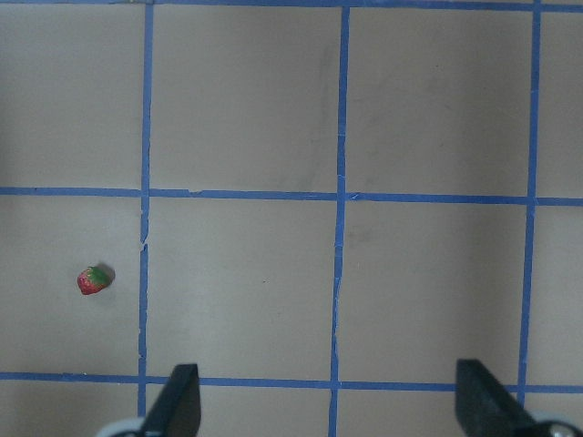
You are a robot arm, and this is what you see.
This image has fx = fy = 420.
For the log: distance between the surface at (9,214) and the surface at (465,243)? Tell me briefly.
approx 57.6 cm
What's the depth to the surface at (465,243)? Tell me briefly.
Close to 52.9 cm.
Tell me the distance from the viewpoint to the surface at (479,204). Answer in a sentence.
The camera is 52.8 cm from the surface at (479,204).
Tell me how far into the scene the surface at (9,214) sits, measured from the camera. Tell me briefly.
Roughly 53.2 cm.
Give me the range from the camera to the surface at (490,262). Tell me briefly.
About 53.0 cm.
is the camera less than 85 cm away from the surface at (226,299)
yes
